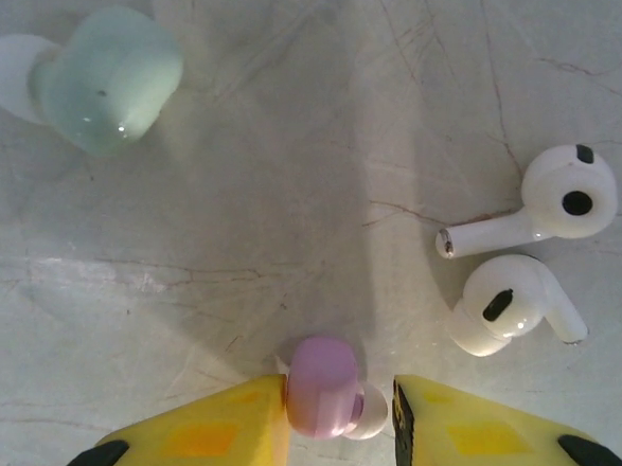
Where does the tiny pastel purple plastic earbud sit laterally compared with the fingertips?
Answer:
0.2 cm to the left.
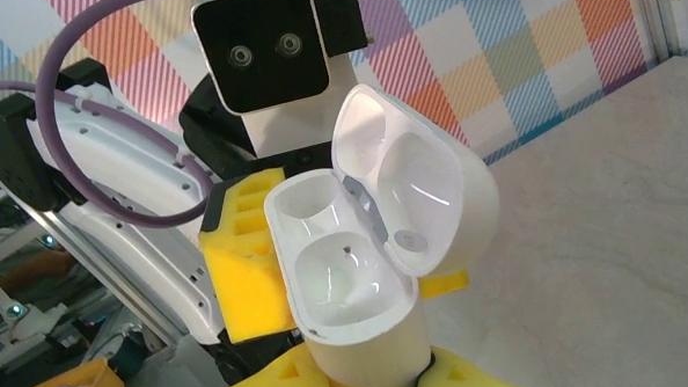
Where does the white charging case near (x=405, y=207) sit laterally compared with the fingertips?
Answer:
0.6 cm to the right.
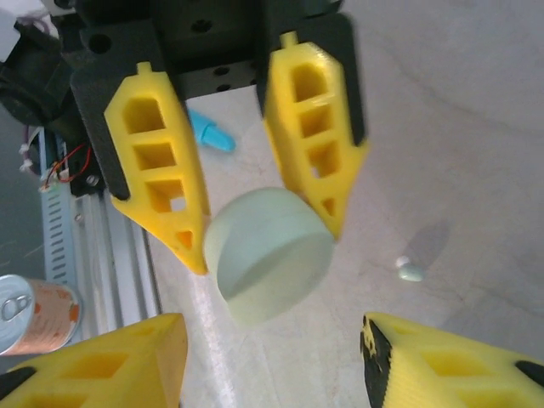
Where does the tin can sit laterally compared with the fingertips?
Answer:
22.2 cm to the left.
